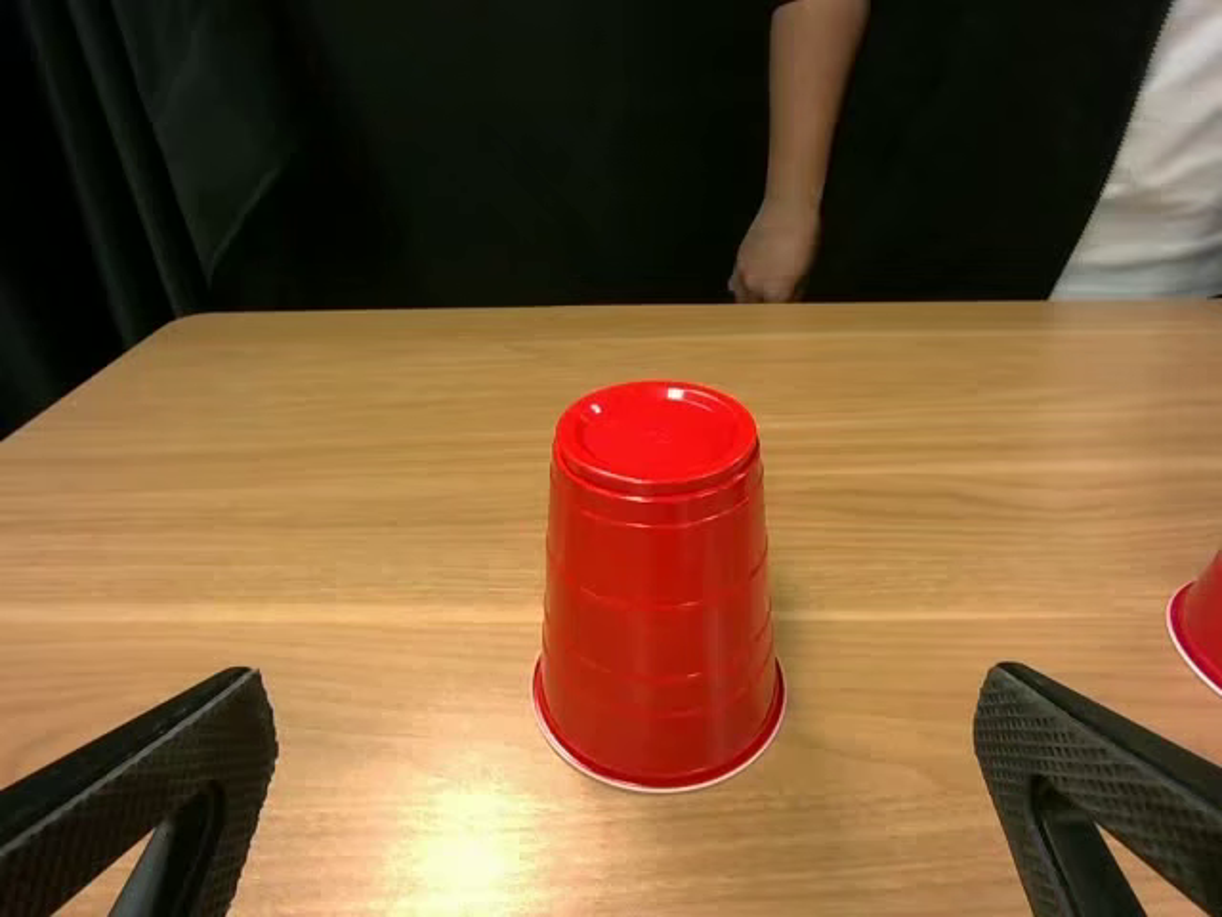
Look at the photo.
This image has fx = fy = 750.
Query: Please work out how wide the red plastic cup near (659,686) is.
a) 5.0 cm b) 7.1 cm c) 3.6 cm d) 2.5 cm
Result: b)
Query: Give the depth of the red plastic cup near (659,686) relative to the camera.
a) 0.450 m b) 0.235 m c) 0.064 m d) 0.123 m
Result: b)
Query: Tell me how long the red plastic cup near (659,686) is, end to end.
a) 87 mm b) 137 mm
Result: b)
